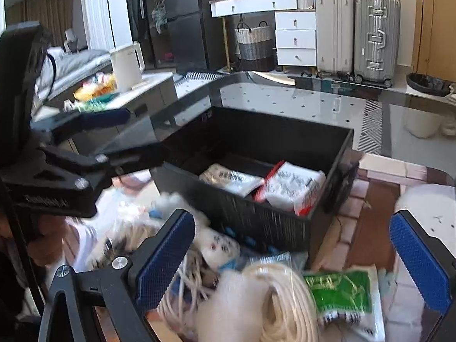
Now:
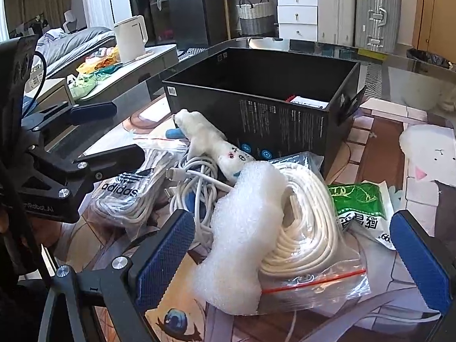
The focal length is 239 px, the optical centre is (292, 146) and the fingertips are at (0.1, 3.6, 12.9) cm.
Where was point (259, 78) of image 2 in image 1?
[247, 139]
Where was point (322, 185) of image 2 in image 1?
[304, 287]
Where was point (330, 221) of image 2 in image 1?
[310, 326]
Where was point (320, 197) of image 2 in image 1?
[300, 302]
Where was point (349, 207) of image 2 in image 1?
[333, 303]
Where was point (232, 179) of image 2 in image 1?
[215, 269]
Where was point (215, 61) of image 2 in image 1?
[199, 122]
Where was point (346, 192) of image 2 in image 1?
[332, 283]
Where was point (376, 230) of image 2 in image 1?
[360, 326]
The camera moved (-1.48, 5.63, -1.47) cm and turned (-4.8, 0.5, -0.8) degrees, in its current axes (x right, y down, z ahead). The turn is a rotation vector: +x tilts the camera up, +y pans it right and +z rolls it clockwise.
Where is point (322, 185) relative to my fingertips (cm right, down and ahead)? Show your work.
Same point in image 1: (304, 287)
Lens distortion: too large to triangulate
Depth by eye ≈ 16.1 cm
Right of the camera = (x − centre x) × depth ÷ focal length = (322 − 292) × 16.1 ÷ 239 = 2.0 cm
Down from the camera = (y − centre y) × depth ÷ focal length = (185 − 146) × 16.1 ÷ 239 = 2.6 cm
Offset = (right, down, depth) − fingertips = (2.0, 2.6, 16.1) − (0.1, 3.6, 12.9) = (1.9, -1.0, 3.2) cm
Is that point where the fingertips would close? no
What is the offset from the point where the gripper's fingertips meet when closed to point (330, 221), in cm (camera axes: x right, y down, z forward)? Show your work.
Same point in image 1: (310, 326)
Lens distortion: too large to triangulate
Depth by eye ≈ 14.2 cm
Right of the camera ≈ 2.3 cm
Down from the camera ≈ 4.6 cm
Offset = (right, down, depth) − fingertips = (2.3, 4.6, 14.2) − (0.1, 3.6, 12.9) = (2.2, 1.0, 1.3) cm
Is that point where the fingertips would close? maybe
